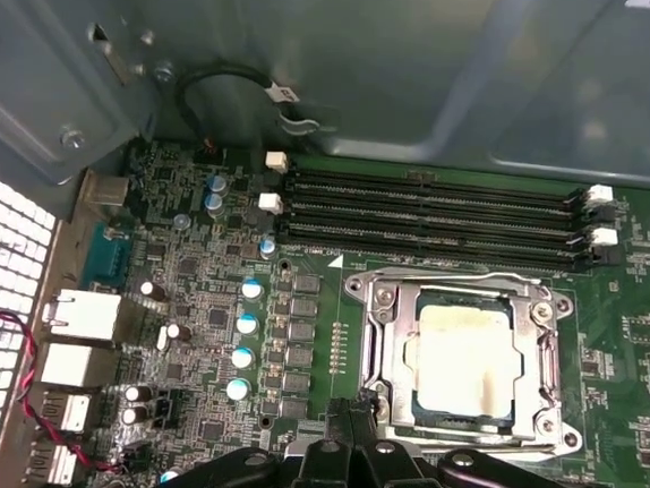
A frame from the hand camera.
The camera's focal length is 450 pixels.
how far behind the spot at 108,82, depth-wise, is the spot at 462,137?
a. 0.034 m b. 0.020 m c. 0.011 m d. 0.058 m
=> d.
How much distance separates the camera from the spot at 439,362?
a. 0.187 m b. 0.123 m
=> a.
how far the spot at 430,90 from the spot at 274,54
a. 0.028 m b. 0.131 m c. 0.061 m d. 0.013 m
=> c.
